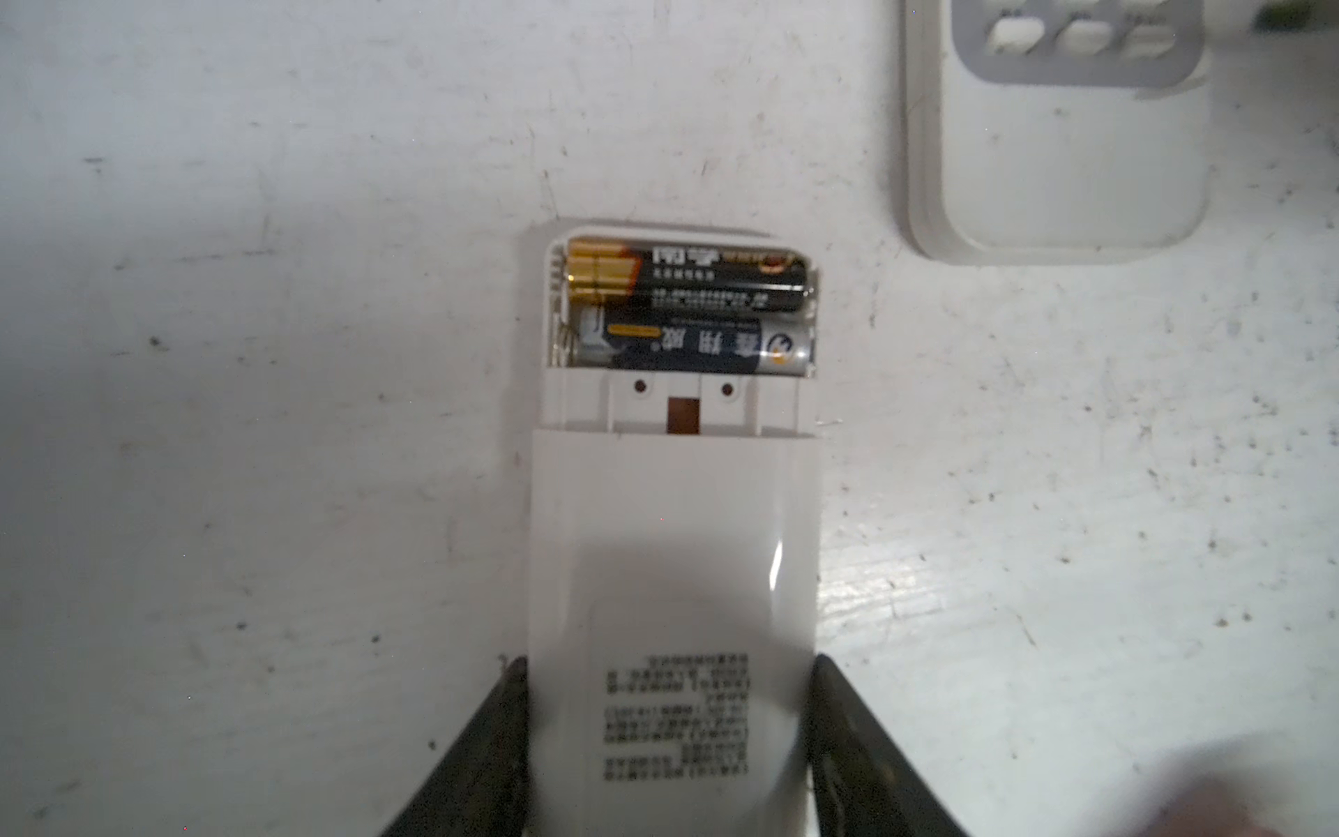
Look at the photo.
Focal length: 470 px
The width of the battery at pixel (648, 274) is 1 cm.
